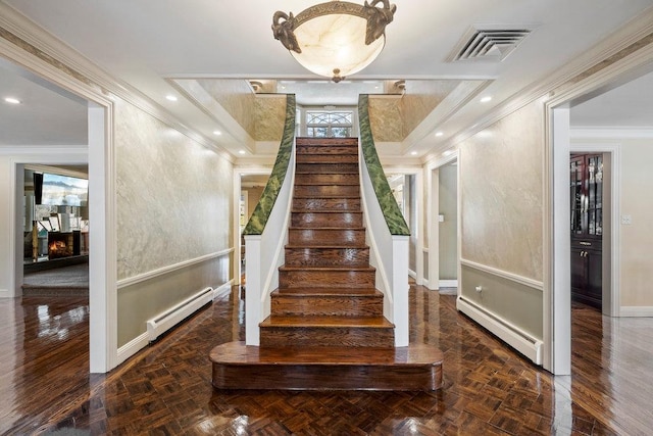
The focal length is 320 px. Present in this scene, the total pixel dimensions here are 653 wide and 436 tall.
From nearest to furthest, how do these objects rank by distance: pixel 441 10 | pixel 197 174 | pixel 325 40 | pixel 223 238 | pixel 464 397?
pixel 325 40 < pixel 441 10 < pixel 464 397 < pixel 197 174 < pixel 223 238

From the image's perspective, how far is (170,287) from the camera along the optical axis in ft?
12.2

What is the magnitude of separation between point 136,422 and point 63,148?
18.0 ft

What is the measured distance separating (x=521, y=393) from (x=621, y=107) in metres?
3.33

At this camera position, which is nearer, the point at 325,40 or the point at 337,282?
the point at 325,40

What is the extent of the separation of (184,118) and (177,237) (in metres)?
1.43

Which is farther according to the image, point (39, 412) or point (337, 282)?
point (337, 282)

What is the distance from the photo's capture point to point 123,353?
2846 millimetres

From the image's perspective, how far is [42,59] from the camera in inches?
82.7

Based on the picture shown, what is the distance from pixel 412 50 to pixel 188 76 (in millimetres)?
1826

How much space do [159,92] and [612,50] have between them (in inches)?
141

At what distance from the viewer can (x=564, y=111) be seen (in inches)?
105

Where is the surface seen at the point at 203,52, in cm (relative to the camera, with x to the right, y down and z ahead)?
(-90, -121, 234)

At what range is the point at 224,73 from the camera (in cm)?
264

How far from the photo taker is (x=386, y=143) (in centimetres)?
617

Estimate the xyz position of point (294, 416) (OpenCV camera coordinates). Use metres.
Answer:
(-0.21, 1.27, 2.05)

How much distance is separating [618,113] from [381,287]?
352 centimetres

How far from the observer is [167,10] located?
6.10 feet

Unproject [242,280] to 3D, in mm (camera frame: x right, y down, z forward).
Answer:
(-1716, 1269, 6500)

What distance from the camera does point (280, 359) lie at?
7.73 ft

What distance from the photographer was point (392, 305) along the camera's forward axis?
263 centimetres

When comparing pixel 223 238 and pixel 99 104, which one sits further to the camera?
pixel 223 238

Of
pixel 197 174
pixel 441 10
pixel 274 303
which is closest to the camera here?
pixel 441 10
